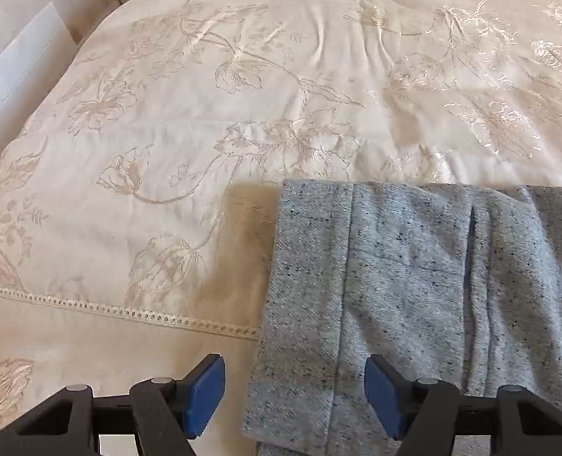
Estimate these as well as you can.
Checking: how far is the surface at <58, 144> from my camera right now, in inches? Leave out the unit. -> 11.8
The surface at <308, 326> and the surface at <42, 248>: which one is nearer to the camera? -> surface at <308, 326>
How much distance separates the camera from the cream floral bedspread at <294, 90>, in inches? Leave out the unit. -> 11.5
